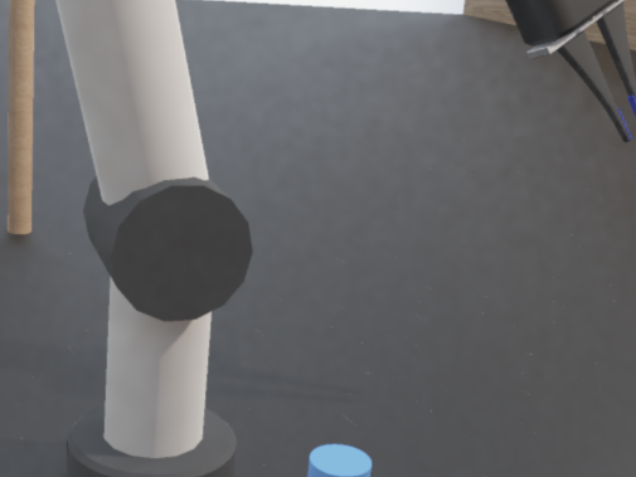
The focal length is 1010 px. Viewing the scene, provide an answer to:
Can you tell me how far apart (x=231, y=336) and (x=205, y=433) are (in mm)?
265

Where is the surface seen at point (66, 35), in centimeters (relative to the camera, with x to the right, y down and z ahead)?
(-15.4, -12.4, 61.1)

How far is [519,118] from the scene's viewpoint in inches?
94.43

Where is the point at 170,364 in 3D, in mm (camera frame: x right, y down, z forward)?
(-98, 84, 670)

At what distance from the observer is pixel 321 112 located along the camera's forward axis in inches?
87.54

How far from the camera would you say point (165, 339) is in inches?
26.08

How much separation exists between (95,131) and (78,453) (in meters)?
0.225

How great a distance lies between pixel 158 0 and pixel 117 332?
22.1 centimetres

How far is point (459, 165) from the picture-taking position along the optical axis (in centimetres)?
184.2

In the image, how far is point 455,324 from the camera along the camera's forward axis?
108.3cm

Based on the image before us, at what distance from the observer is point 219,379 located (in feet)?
2.937

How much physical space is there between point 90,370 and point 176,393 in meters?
0.233

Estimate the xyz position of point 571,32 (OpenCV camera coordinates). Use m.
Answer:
(0.183, -0.150, 0.736)

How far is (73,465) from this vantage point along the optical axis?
0.689 m

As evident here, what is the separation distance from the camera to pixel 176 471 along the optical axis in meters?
0.675

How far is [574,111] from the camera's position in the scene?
2.593 metres
